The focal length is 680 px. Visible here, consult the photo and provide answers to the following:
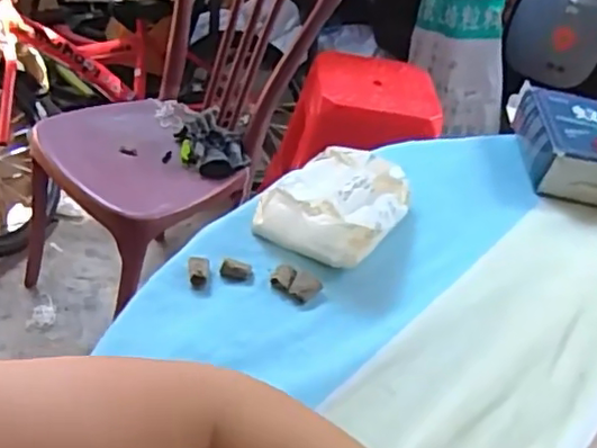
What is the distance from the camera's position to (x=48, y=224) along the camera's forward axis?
181.2 cm

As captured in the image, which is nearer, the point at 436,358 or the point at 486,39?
the point at 436,358

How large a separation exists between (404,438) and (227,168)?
98.7cm

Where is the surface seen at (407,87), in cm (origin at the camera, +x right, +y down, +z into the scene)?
(25.1, -32.3, 171.6)

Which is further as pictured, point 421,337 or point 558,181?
point 558,181

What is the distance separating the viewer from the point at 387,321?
0.546 meters

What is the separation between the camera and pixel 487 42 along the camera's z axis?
2.293 meters

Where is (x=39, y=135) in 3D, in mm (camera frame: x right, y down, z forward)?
(-559, -193, 1426)

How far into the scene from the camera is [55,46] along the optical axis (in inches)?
76.29

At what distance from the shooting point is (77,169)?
55.34 inches

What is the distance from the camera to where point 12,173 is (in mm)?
1797

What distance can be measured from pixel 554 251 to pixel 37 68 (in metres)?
1.774

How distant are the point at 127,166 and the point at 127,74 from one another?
1056mm

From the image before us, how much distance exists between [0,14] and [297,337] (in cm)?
168.9

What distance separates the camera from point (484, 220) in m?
0.704

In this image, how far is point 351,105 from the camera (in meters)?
1.658

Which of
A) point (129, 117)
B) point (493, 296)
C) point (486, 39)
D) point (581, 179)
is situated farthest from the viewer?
point (486, 39)

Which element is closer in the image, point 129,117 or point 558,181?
point 558,181

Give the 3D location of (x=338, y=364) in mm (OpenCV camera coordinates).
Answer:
(28, 101, 500)

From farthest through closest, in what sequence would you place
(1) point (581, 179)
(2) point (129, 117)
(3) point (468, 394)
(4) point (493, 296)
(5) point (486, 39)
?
(5) point (486, 39) → (2) point (129, 117) → (1) point (581, 179) → (4) point (493, 296) → (3) point (468, 394)

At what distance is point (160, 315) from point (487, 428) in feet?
0.795

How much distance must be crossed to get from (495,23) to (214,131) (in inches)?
47.10

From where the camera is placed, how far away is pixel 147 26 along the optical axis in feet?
7.178
